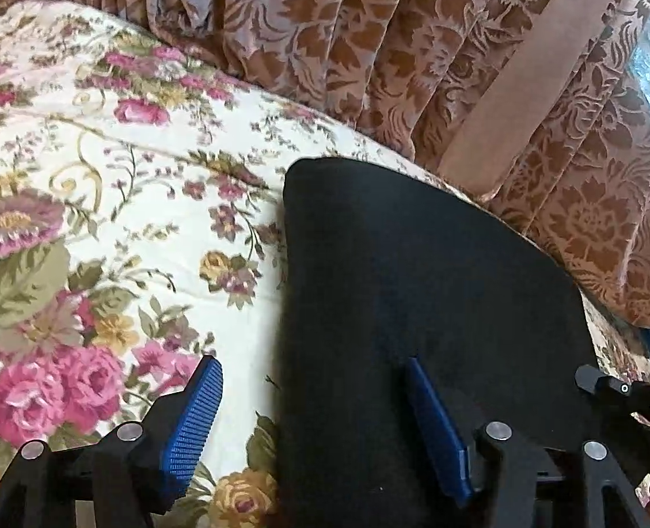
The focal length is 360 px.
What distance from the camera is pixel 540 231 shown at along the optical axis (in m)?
0.654

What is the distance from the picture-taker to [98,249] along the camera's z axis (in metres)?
0.152

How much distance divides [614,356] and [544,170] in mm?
383

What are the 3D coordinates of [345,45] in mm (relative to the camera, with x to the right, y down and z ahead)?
(31, -309, 434)

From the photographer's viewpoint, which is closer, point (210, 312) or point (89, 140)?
point (210, 312)

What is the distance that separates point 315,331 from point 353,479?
0.060m

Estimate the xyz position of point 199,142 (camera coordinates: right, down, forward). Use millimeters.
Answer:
(-101, -99, 262)

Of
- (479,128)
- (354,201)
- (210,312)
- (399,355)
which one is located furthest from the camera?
(479,128)

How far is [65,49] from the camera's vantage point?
28.0 centimetres

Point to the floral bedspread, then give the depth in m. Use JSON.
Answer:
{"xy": [27, 212], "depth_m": 0.142}

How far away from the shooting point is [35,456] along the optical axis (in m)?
0.053

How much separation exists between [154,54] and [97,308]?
406 millimetres

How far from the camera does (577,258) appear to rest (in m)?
0.615

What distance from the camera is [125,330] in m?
0.130

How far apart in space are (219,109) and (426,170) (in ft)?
1.243

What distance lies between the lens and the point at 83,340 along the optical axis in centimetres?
11.6

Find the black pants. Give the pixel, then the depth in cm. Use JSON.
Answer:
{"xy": [406, 304], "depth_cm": 14.9}

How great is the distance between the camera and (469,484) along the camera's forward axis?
6.0 cm

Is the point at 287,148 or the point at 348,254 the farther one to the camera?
the point at 287,148
